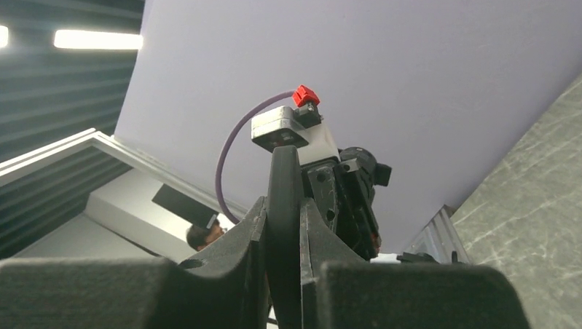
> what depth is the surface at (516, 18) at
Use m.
Roughly 0.607m
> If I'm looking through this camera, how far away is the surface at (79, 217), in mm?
Roughly 3435mm
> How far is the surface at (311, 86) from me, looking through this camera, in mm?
Roughly 737mm
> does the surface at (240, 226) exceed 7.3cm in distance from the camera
Yes
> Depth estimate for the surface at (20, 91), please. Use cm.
Roughly 228.0cm
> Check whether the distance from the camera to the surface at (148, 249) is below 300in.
Yes
